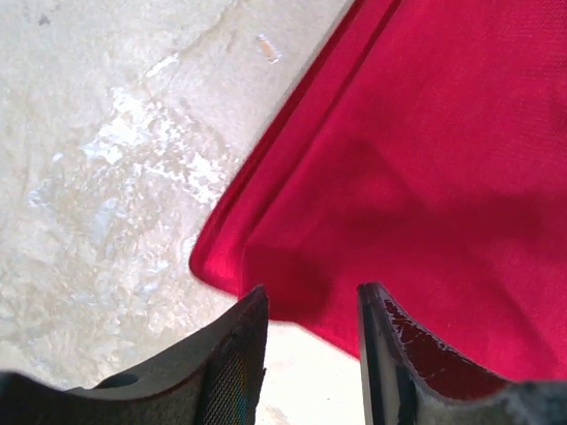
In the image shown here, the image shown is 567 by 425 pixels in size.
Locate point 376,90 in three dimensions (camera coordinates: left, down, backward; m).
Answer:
(-0.031, -0.041, -0.145)

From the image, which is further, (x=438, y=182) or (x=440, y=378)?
(x=438, y=182)

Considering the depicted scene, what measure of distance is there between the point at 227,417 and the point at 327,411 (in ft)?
0.407

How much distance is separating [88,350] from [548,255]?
0.651 feet

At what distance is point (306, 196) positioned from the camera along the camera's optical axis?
0.163m

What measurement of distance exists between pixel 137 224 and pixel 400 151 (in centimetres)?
10.4

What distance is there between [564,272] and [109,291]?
0.602 feet

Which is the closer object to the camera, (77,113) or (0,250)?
(77,113)

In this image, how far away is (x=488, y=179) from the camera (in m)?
0.150

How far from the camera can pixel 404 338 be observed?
0.096m

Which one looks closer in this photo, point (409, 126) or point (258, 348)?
point (258, 348)

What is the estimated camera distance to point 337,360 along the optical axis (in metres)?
0.191

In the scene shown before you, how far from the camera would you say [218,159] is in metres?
0.164

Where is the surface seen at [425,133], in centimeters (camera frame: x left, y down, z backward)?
(-4.9, -2.7, -14.8)

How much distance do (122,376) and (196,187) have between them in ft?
0.316

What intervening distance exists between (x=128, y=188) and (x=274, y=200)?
5.5 cm

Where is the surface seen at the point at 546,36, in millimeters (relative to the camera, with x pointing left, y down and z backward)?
(-83, -56, -130)

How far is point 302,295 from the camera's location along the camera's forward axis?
0.583 feet

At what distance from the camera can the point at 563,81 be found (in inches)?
5.29

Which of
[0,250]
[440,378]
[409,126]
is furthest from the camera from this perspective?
[0,250]

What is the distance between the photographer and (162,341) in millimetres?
200

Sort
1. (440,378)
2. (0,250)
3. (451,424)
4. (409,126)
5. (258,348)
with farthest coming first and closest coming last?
(0,250) → (409,126) → (258,348) → (440,378) → (451,424)

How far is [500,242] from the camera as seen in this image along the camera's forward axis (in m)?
0.159
